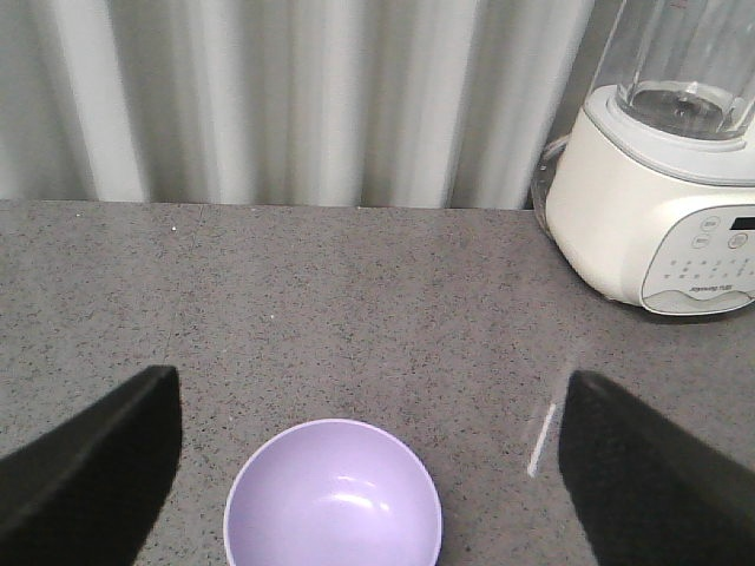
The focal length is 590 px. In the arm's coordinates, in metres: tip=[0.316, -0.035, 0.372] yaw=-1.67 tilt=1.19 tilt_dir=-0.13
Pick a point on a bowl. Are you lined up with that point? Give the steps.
Bowl: at (333, 498)
Where the gripper would land if it went straight down: below the image
Offset right in the image ≈ -0.002 m
Offset up in the image ≈ 0.123 m
Image right, in the arm's axes = (cos(yaw), sin(yaw)) = (cos(-1.67), sin(-1.67)) = (-0.099, -0.995)
Image up, in the arm's axes = (-sin(yaw), cos(yaw)) = (0.995, -0.099)
Move = offset right · image right + offset up · image up = -0.002 · (-0.099, -0.995) + 0.123 · (0.995, -0.099) = (0.123, -0.010) m
New position = tip + move = (0.316, -0.035) + (0.123, -0.010) = (0.439, -0.045) m
Length of the move = √(0.123² + (-0.010)²) = 0.123 m
Lined up (within 0.02 m)? 0.123 ≥ 0.02, so no
